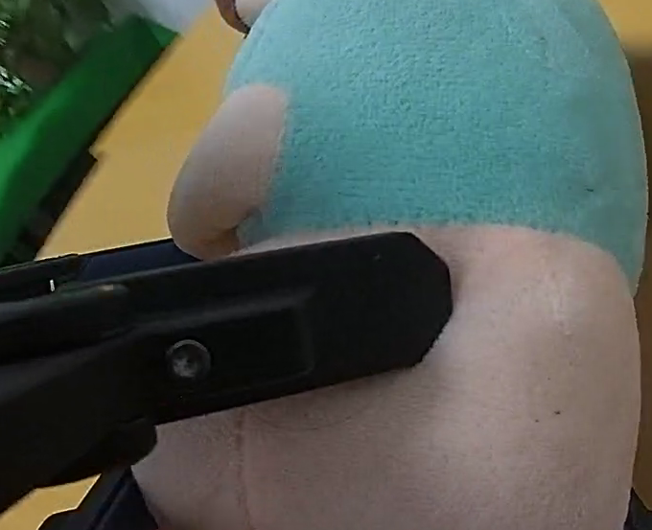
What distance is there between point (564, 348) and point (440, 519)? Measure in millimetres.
31 millimetres
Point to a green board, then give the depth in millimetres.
(32, 152), 929 millimetres
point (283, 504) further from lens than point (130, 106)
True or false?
false
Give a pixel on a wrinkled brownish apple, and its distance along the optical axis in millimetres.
I can't spot any wrinkled brownish apple.
